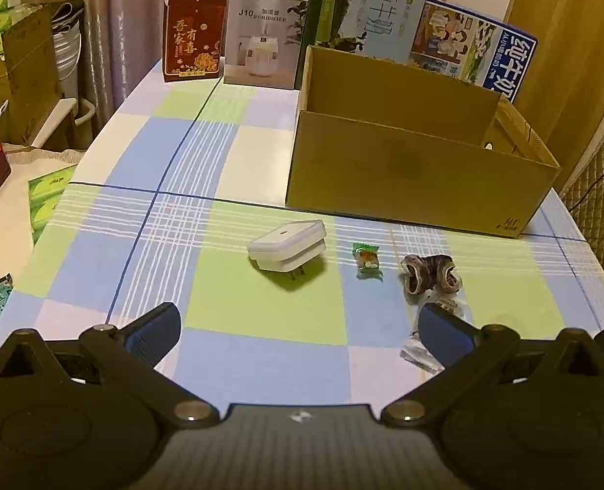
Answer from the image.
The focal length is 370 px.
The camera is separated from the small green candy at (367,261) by 38.8 cm.
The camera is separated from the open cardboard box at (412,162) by 37.7 cm.
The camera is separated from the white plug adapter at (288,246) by 32.5 cm.
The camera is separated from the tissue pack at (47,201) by 59.6 cm.
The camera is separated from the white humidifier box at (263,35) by 56.1 cm.
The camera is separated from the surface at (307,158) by 38.2 cm.
